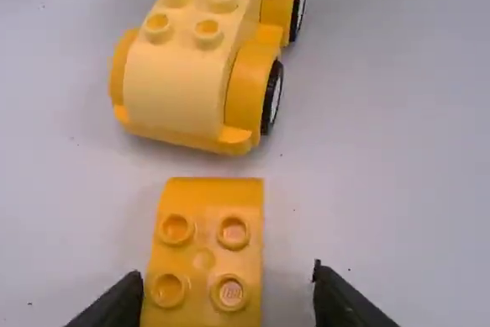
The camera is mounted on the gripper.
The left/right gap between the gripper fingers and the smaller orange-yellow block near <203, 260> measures 0.3 in left.
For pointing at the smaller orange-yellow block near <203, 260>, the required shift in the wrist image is up.
